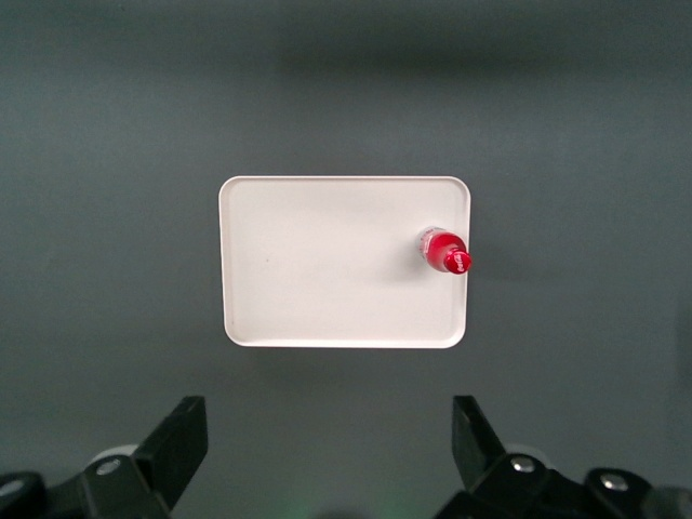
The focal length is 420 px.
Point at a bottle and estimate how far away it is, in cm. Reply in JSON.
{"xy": [443, 249], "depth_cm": 49.6}
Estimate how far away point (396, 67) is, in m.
0.61
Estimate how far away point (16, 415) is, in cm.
69.8
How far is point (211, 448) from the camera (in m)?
0.70
